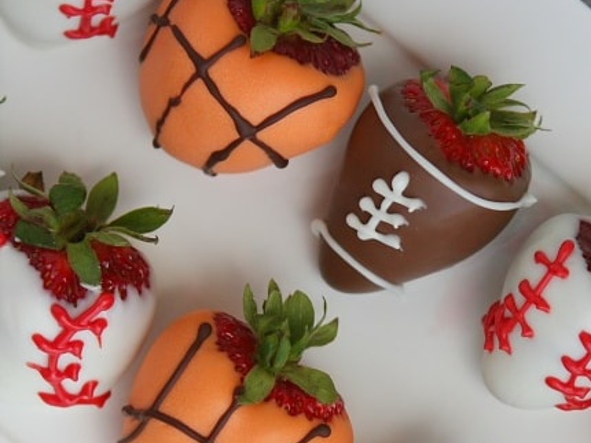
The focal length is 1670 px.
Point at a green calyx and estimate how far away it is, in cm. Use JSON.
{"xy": [80, 220], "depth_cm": 32.7}
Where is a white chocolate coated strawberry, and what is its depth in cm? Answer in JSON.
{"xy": [558, 329], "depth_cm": 32.7}
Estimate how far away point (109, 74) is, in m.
0.343
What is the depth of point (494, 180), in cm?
32.6
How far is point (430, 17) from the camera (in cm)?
33.9
